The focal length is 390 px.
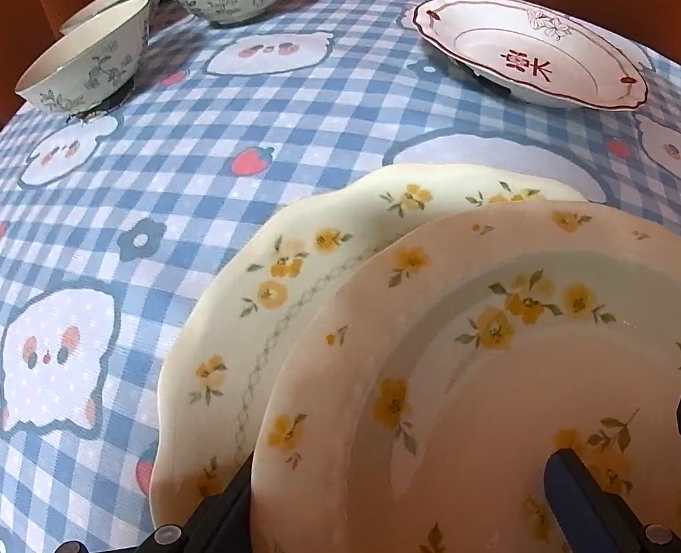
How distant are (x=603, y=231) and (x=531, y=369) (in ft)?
0.19

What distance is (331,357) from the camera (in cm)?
10.7

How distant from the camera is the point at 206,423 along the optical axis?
0.365 ft

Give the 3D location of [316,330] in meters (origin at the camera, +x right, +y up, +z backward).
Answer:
(-0.007, -0.016, -0.113)

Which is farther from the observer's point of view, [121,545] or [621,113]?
[621,113]

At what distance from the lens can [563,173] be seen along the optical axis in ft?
0.62

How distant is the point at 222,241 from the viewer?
0.18 m

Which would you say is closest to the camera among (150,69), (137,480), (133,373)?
(137,480)

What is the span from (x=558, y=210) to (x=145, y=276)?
0.18 metres

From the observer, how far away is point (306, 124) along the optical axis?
219mm

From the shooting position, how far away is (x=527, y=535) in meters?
0.09

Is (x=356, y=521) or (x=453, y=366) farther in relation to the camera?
(x=453, y=366)

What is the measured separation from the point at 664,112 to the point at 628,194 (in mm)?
167

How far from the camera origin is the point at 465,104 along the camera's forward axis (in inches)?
8.84

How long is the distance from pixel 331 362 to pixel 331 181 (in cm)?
11.3

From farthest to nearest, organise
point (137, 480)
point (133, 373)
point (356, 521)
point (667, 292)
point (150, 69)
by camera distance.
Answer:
point (150, 69), point (133, 373), point (137, 480), point (667, 292), point (356, 521)

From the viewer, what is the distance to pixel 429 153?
0.20 m

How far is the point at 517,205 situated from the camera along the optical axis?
126 millimetres

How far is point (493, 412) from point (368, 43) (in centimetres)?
28.4

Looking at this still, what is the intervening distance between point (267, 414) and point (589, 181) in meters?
0.21

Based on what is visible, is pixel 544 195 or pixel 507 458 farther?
pixel 544 195

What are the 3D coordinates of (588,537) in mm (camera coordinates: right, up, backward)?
(55, -58, -60)

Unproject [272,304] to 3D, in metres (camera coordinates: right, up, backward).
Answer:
(-0.023, -0.009, -0.133)
